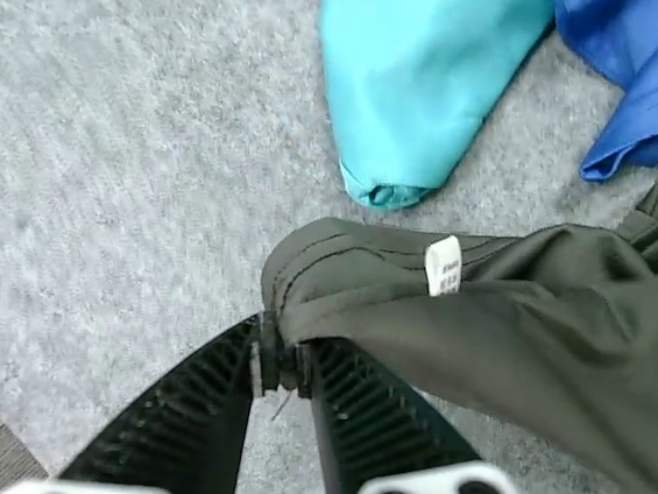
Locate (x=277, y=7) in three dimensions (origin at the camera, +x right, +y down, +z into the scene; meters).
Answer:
(-0.022, -0.103, 0.227)

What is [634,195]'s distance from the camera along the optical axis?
0.733ft

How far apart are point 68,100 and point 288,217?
0.375 ft

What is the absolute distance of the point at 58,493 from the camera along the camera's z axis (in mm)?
72

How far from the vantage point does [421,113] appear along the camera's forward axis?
205mm

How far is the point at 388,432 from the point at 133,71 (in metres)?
0.205

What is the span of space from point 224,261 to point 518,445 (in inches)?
5.89

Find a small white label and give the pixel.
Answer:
[445,265]

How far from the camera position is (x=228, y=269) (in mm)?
239

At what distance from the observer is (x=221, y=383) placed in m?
0.102

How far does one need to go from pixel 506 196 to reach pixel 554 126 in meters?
0.034

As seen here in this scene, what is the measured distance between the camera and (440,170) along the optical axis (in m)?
0.213

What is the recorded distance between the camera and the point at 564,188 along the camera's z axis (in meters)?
0.225

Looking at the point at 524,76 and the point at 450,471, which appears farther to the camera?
the point at 524,76

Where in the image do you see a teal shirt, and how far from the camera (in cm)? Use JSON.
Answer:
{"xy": [436, 61], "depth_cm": 20.0}

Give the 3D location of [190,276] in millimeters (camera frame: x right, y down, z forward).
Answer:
(-64, 14, 240)

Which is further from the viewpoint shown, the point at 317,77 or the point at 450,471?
the point at 317,77

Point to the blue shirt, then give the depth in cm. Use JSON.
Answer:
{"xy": [632, 61], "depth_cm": 21.1}

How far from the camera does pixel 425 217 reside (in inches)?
9.09
